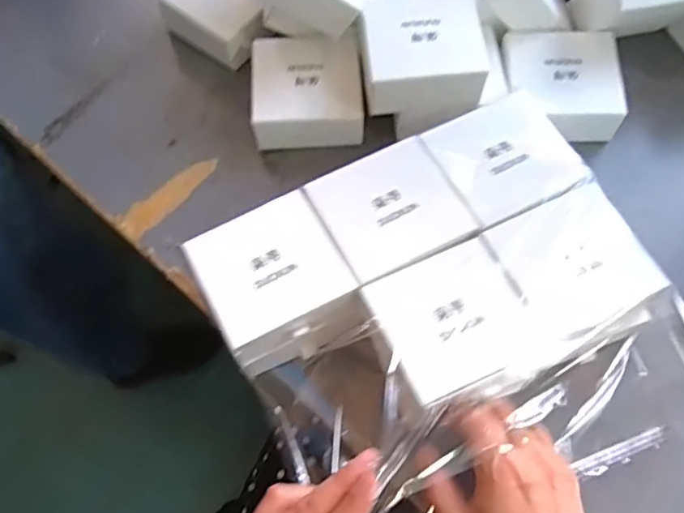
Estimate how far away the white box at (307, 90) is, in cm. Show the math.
Opposite edges: (308, 37), (308, 148)
Actual size ≈ 9.8 cm
Apparent size = 148 - 37 = 111 px
Focal length ≈ 580 px
Depth = focal length * actual size / apparent size = 580 * 9.8 / 111 = 51.2 cm
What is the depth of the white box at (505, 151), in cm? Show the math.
Opposite edges: (453, 186), (555, 126)
Actual size ≈ 8.8 cm
Apparent size = sqrt((555 - 453)^2 + (186 - 126)^2) = 118 px
Depth = focal length * actual size / apparent size = 580 * 8.8 / 118 = 43.3 cm
